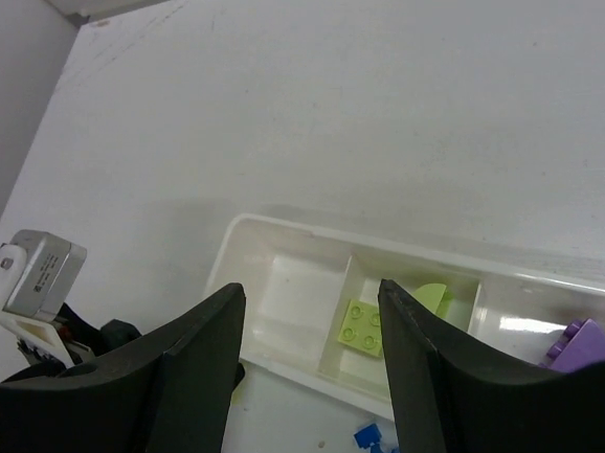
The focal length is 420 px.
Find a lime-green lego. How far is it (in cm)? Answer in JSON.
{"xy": [361, 327], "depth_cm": 28.2}
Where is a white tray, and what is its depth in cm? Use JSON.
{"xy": [300, 273], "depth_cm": 34.3}
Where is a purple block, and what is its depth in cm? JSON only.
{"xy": [582, 346], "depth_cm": 21.9}
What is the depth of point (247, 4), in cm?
49.6
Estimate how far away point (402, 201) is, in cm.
32.9
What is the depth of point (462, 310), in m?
0.280
